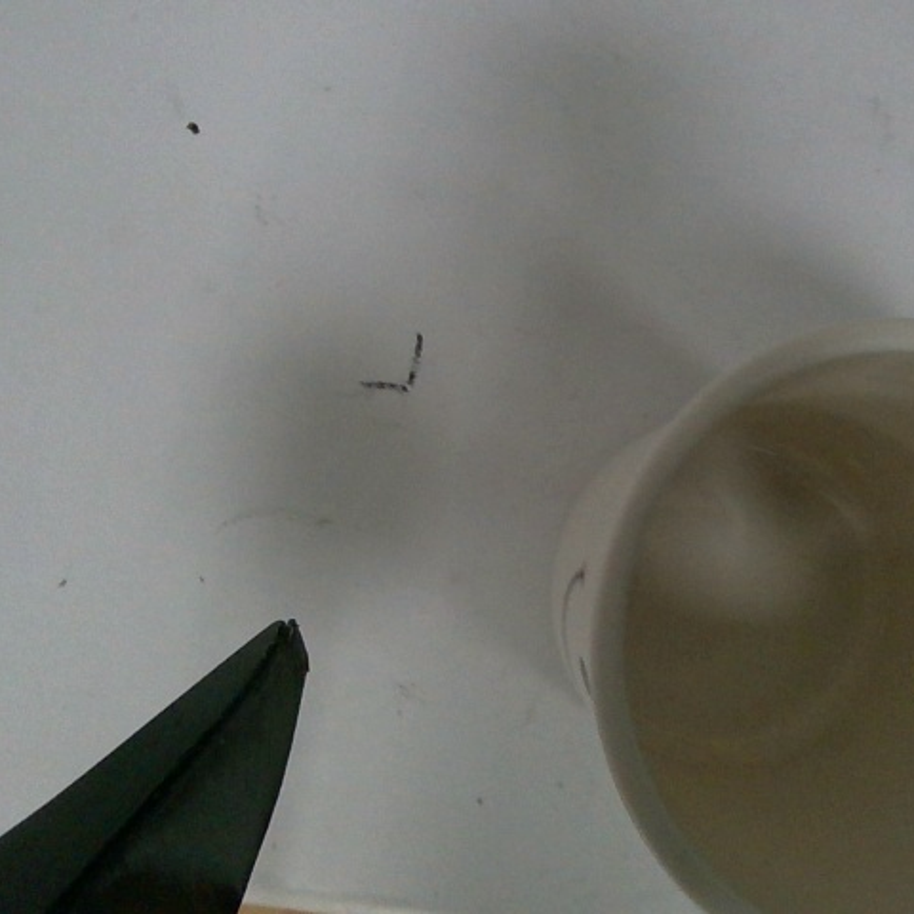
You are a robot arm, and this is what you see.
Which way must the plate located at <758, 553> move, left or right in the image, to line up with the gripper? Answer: left
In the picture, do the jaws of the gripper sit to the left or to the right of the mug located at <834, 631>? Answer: left
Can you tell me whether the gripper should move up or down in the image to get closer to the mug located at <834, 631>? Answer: down
